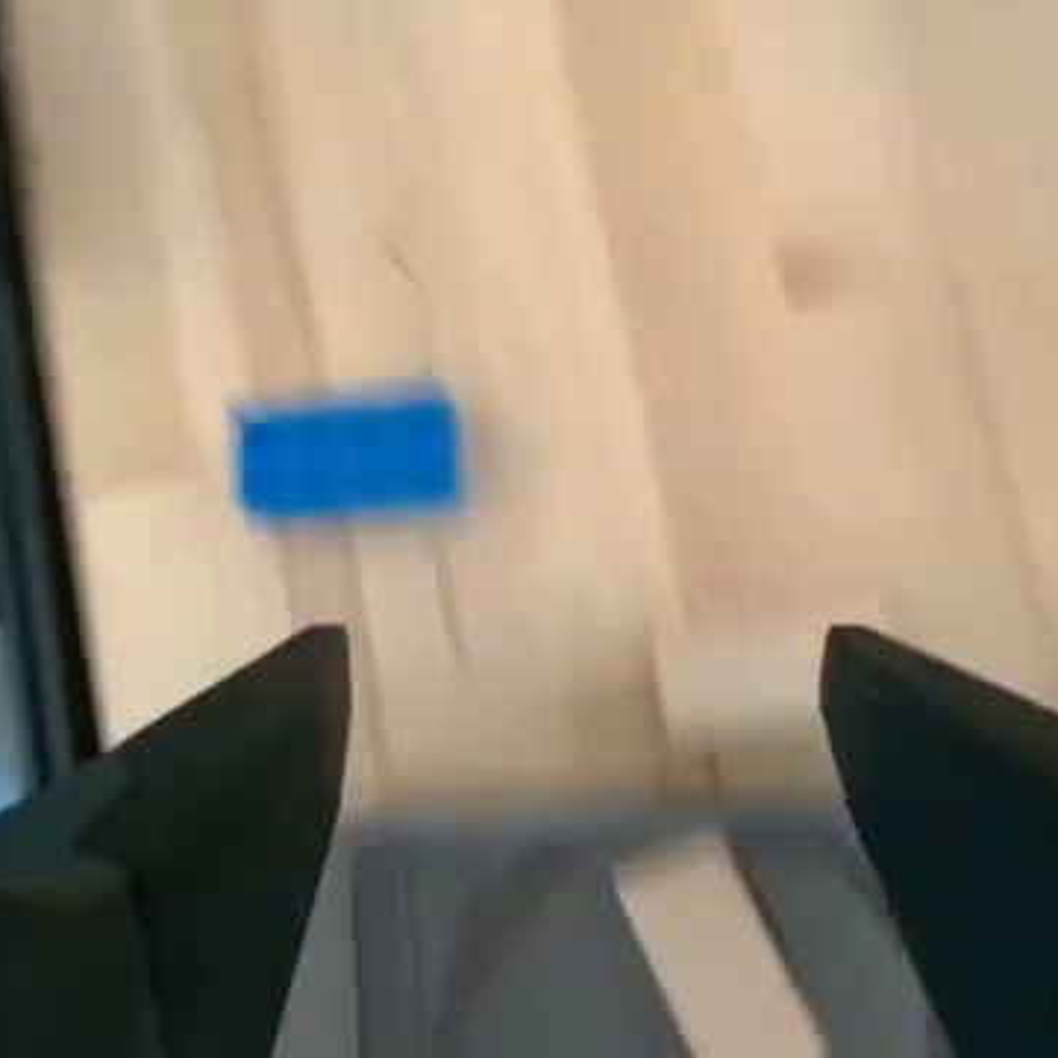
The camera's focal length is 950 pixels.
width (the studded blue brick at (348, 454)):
3.6cm
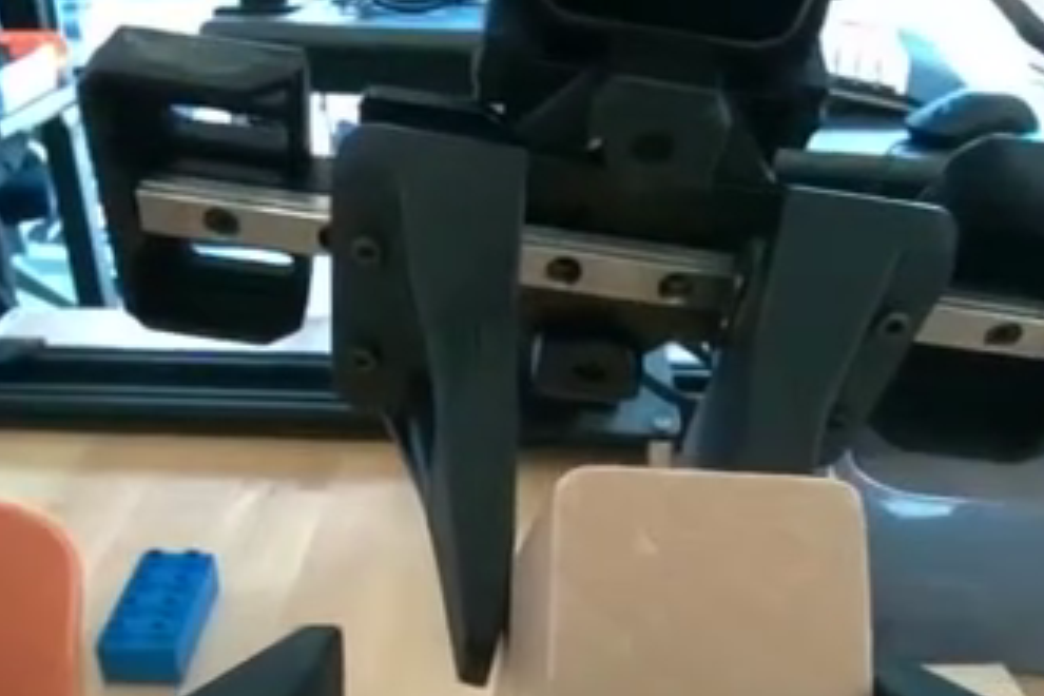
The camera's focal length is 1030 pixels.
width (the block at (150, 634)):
3.6cm
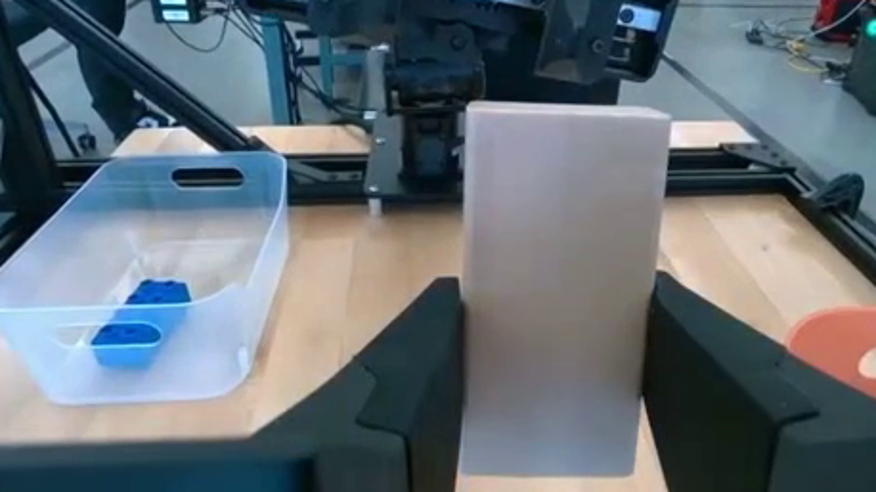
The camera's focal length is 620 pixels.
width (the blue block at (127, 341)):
3.0cm
